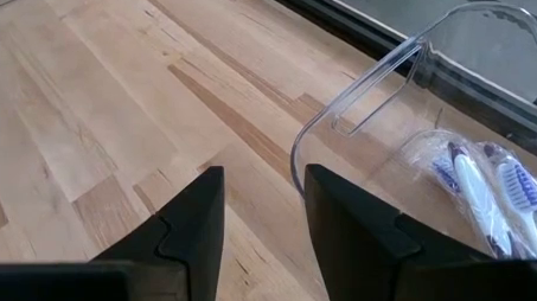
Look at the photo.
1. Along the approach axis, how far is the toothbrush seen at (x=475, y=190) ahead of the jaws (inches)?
3.9 in
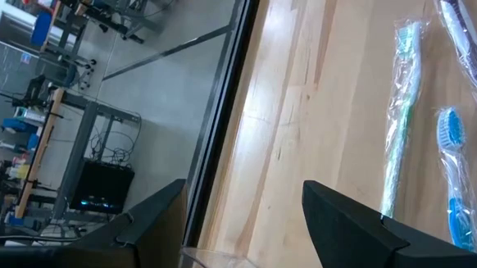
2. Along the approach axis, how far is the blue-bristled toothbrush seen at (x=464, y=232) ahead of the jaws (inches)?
2.0 in
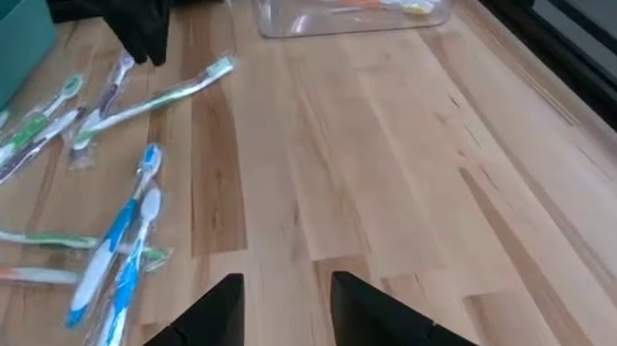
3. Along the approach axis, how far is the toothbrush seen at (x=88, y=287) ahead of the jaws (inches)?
5.9 in
